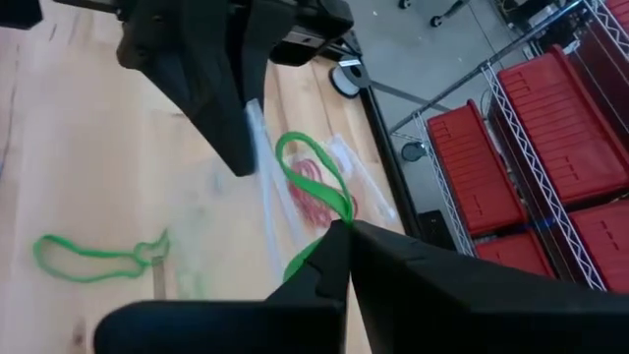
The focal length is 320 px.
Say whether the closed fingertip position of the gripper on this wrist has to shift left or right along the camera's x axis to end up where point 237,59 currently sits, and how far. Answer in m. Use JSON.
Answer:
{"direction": "left", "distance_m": 0.047}

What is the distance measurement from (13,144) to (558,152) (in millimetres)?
1308

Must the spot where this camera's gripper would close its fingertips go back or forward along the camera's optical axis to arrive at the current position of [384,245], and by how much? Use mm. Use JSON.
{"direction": "back", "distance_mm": 30}

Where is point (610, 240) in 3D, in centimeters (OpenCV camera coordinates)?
(86.3, 17.8, 92.3)

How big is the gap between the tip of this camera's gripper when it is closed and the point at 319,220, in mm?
297

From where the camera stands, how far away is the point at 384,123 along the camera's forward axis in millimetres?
563

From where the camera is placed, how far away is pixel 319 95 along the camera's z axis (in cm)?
51.8

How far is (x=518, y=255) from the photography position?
3.788ft

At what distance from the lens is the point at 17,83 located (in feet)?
0.886

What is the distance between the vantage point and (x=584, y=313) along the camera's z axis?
0.112 feet

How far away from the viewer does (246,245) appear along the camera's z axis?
332 millimetres

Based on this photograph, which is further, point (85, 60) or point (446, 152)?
point (446, 152)

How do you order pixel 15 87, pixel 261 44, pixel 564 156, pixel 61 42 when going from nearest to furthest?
pixel 261 44
pixel 15 87
pixel 61 42
pixel 564 156

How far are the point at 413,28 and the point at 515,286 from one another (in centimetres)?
354.1

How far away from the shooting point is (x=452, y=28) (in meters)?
3.815

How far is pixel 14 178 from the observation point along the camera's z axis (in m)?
0.242

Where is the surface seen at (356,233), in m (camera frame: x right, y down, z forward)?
(0.012, 0.016, 0.092)

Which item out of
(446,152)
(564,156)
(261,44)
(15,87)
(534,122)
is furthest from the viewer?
(446,152)

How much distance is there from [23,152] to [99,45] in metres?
0.141

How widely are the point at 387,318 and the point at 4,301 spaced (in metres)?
0.273

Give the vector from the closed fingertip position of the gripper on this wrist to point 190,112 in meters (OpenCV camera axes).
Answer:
(-0.070, -0.050, 0.042)

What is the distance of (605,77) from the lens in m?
1.025

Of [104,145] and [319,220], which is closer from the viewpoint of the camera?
[104,145]

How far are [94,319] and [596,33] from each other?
56.04 inches

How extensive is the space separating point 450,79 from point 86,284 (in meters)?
3.400

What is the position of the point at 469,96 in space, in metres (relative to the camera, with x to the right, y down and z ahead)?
(0.680, -0.366, 1.402)

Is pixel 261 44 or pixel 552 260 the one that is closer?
pixel 261 44
